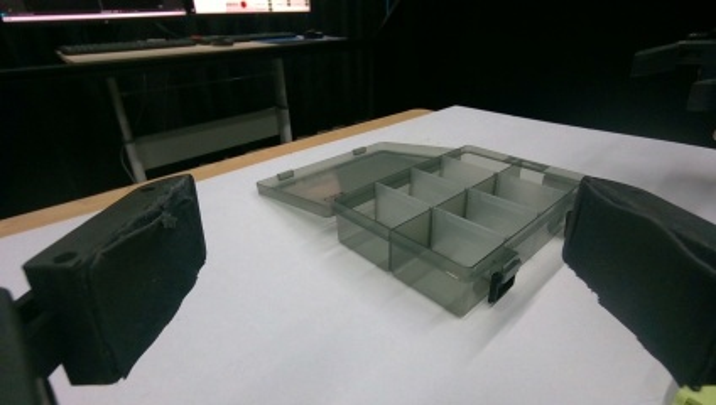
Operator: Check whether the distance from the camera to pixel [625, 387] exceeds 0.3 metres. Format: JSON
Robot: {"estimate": false}
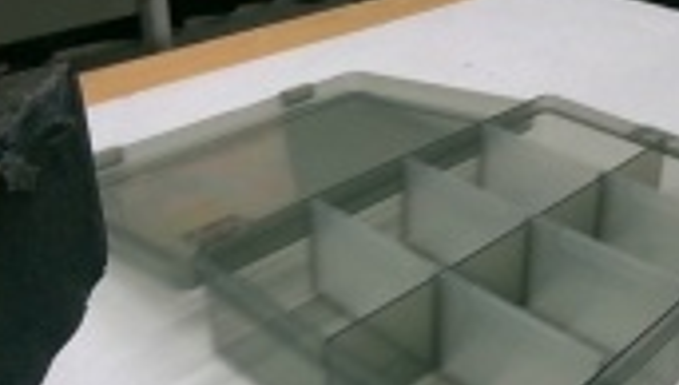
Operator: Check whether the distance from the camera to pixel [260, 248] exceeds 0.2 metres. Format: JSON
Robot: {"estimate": true}
